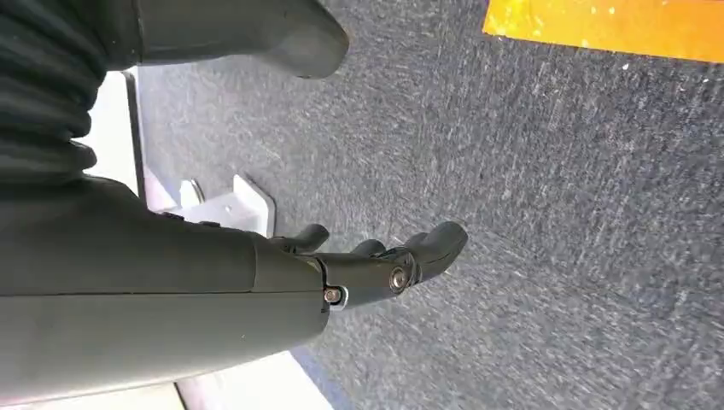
Q: Distance from camera to the spot at (674, 220): does it exceed 0.3 m? Reply YES or NO.
A: YES.
Q: So how far away from us is the spot at (662, 97) in this picture (metres)?
A: ~0.475 m.
Q: At what distance from the camera does the spot at (159, 125) appear (metres)?
A: ~2.276 m.
Q: Which one's further back, the spot at (156, 149) or the spot at (402, 96)?
A: The spot at (156, 149).
Q: For my depth test, please say which of the spot at (604, 180) and the spot at (397, 41) is the farther object.
A: The spot at (397, 41).
